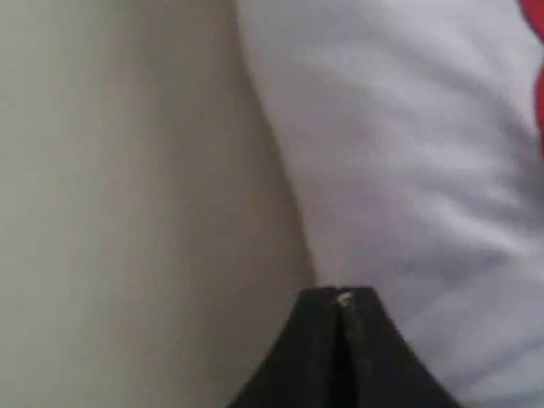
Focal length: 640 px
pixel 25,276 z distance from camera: 16.4 cm
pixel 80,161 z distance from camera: 17.1 cm
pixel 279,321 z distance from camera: 17.8 cm
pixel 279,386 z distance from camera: 8.4 cm
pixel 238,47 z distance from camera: 18.6 cm
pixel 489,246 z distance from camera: 14.0 cm
